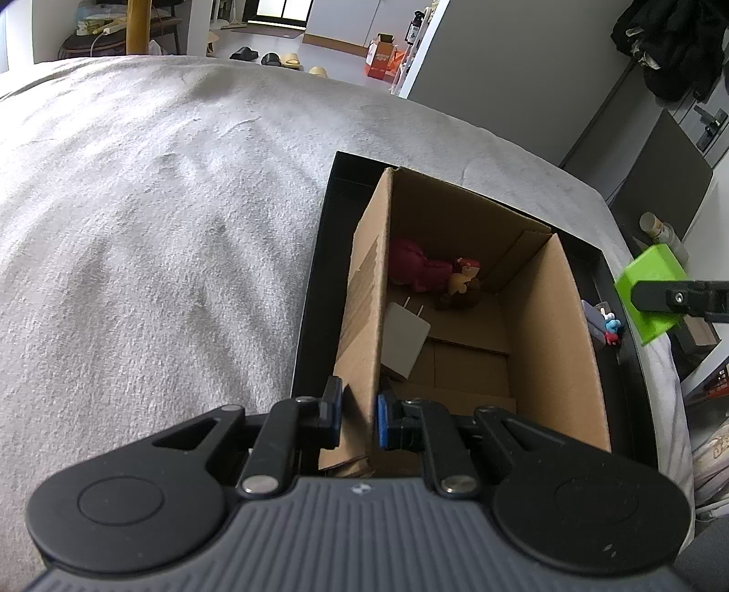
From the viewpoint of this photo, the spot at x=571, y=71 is 111 centimetres away.
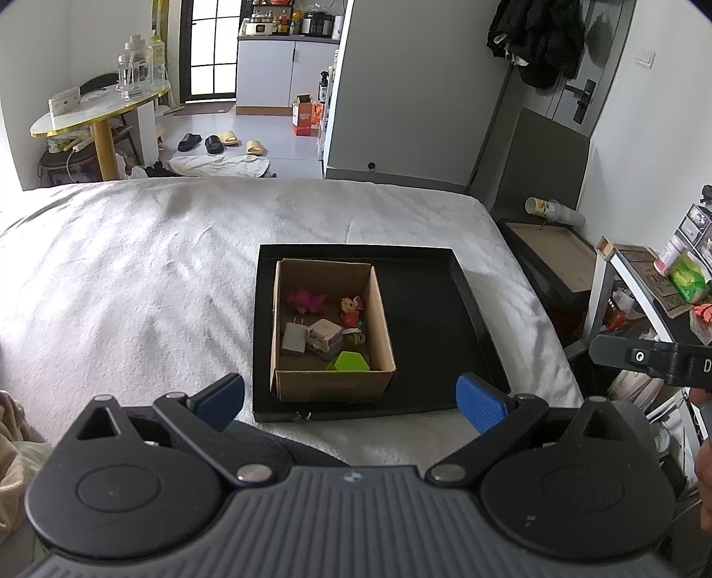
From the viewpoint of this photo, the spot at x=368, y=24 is 126 centimetres away.
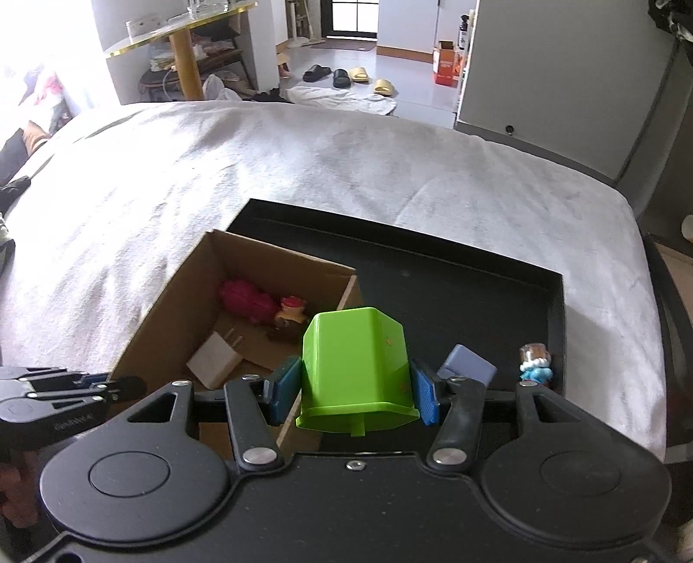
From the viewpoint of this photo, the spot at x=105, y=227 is 45 centimetres away.
